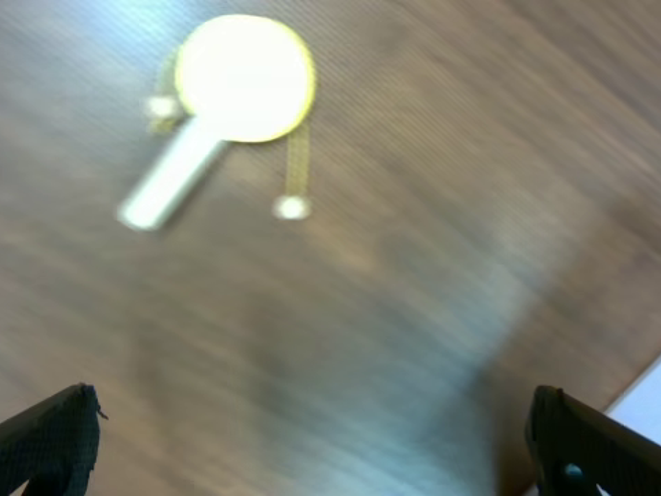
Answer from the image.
Q1. the camera and point column 449, row 58 less than 16 in apart? (Y/N)
A1. Y.

Q2. What depth does the camera see point column 630, row 193 at? Roughly is fine.
A2. 9 in.

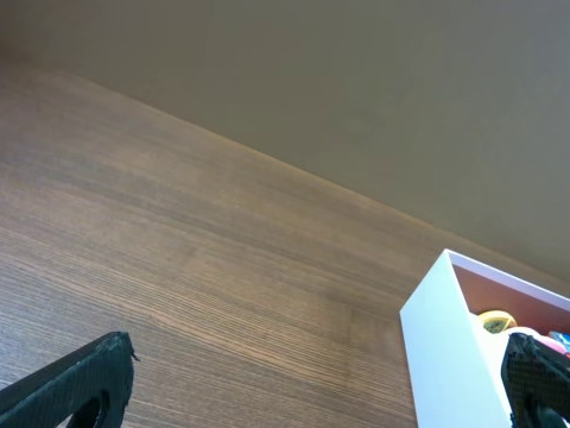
Q3. the camera and point column 412, row 171 less than 40 in apart? (Y/N)
A3. Y.

Q4. What depth does the camera see point column 166, row 180 at? Roughly is fine.
A4. 18 in.

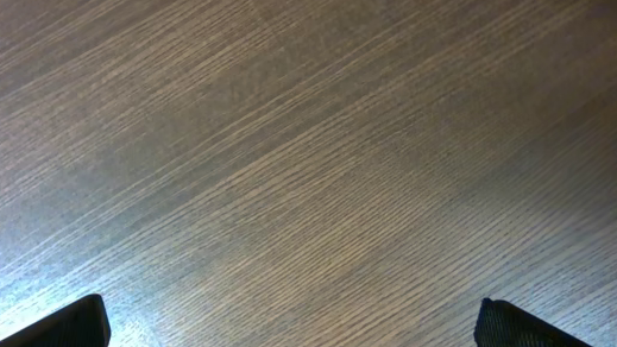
Q5. the camera and point column 93, row 33 less than 20 in apart? (Y/N)
A5. Y.

Q6. What depth does the camera see point column 196, row 29 at? Roughly is fine.
A6. 10 in.

